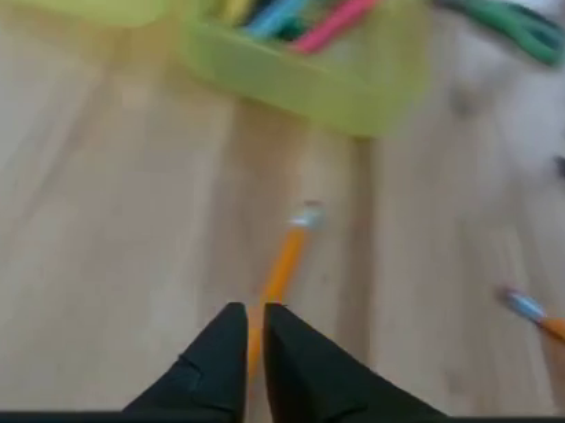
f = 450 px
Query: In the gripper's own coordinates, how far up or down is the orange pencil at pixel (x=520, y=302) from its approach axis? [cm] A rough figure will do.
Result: Down: 5cm
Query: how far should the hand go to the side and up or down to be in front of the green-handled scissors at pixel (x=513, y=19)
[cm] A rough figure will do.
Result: Right: 25cm; up: 11cm
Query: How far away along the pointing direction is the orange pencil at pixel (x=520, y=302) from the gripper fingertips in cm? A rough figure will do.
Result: 11cm
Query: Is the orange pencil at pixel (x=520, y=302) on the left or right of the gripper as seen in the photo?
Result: Right
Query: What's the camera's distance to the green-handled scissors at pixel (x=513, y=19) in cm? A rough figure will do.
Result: 39cm
